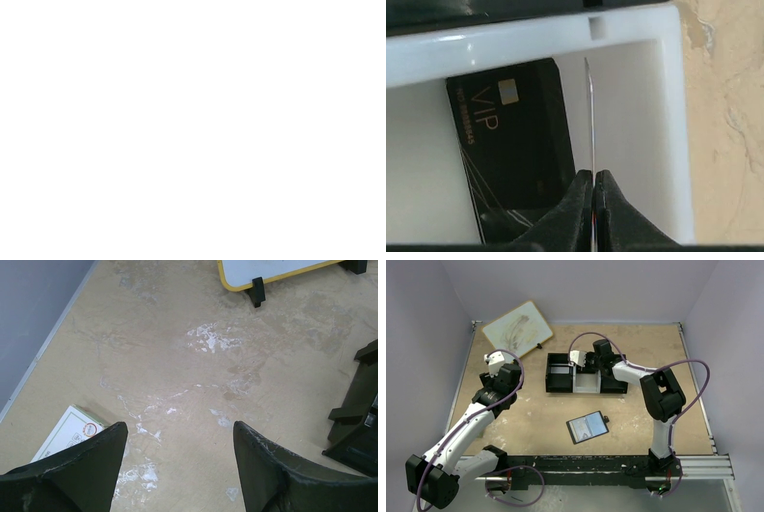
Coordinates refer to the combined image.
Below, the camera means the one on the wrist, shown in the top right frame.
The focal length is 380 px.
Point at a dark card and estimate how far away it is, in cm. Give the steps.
Location: (518, 141)
Endpoints: (464, 162), (569, 141)
Apparent size = √((569 − 464)² + (162 − 141)²) = 107 px
Actual size ≈ 5.2 cm
Depth = focal length × actual size / apparent size = 380 × 5.2 / 107 = 18.5 cm
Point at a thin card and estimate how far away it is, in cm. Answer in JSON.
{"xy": [591, 108], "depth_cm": 16.7}
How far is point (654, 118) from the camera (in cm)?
13.5
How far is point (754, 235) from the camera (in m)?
0.327
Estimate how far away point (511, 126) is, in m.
0.175
